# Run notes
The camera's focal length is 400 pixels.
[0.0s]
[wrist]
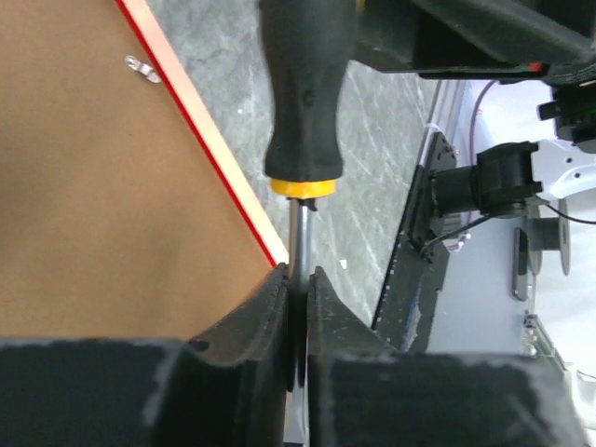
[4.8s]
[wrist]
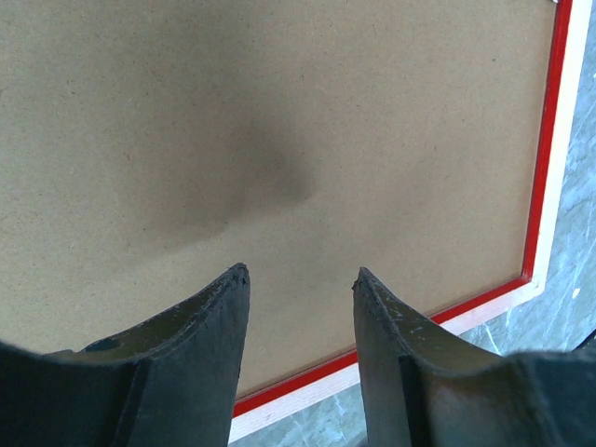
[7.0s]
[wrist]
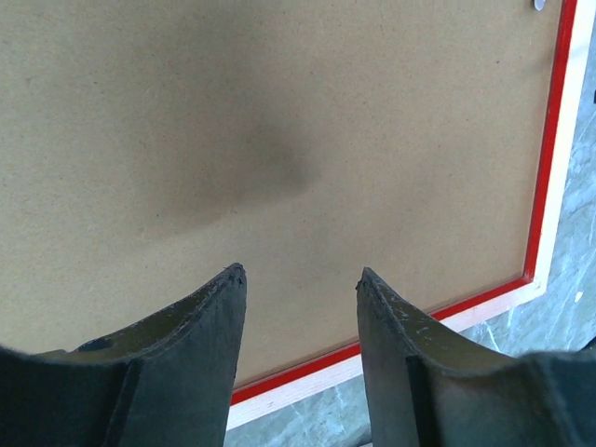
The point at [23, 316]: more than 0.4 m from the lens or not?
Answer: no
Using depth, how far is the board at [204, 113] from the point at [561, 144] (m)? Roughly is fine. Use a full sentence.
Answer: The actual distance between the board at [204, 113] and the point at [561, 144] is close to 0.20 m.
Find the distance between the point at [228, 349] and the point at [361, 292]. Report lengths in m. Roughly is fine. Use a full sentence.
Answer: The 3D distance between the point at [228, 349] and the point at [361, 292] comes to 0.05 m.
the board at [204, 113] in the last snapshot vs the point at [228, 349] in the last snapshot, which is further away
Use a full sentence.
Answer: As for the board at [204, 113] in the last snapshot and the point at [228, 349] in the last snapshot, the farther away is the board at [204, 113] in the last snapshot.
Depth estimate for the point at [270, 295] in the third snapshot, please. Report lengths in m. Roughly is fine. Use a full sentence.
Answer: The depth of the point at [270, 295] in the third snapshot is 0.20 m.
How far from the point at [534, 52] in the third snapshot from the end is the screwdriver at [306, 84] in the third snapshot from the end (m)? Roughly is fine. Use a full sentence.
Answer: The Euclidean distance from the screwdriver at [306, 84] in the third snapshot from the end to the point at [534, 52] in the third snapshot from the end measures 0.06 m.
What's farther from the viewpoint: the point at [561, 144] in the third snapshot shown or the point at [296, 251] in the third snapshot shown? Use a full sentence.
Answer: As for the point at [561, 144] in the third snapshot shown and the point at [296, 251] in the third snapshot shown, the farther away is the point at [561, 144] in the third snapshot shown.
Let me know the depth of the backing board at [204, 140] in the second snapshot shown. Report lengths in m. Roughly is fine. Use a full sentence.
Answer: The camera is separated from the backing board at [204, 140] in the second snapshot shown by 0.16 m.
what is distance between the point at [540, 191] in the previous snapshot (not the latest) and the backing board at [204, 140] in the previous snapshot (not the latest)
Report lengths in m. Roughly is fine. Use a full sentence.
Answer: The real-world distance between the point at [540, 191] in the previous snapshot (not the latest) and the backing board at [204, 140] in the previous snapshot (not the latest) is approximately 0.20 m.
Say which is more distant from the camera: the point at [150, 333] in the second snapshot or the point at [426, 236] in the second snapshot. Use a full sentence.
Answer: Between the point at [426, 236] in the second snapshot and the point at [150, 333] in the second snapshot, the one that lies farther from the camera is the point at [426, 236] in the second snapshot.
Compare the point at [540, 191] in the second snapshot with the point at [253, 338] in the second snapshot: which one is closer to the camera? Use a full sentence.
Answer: Of the point at [540, 191] in the second snapshot and the point at [253, 338] in the second snapshot, the shallower in depth is the point at [253, 338] in the second snapshot.
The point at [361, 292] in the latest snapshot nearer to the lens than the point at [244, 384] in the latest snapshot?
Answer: yes
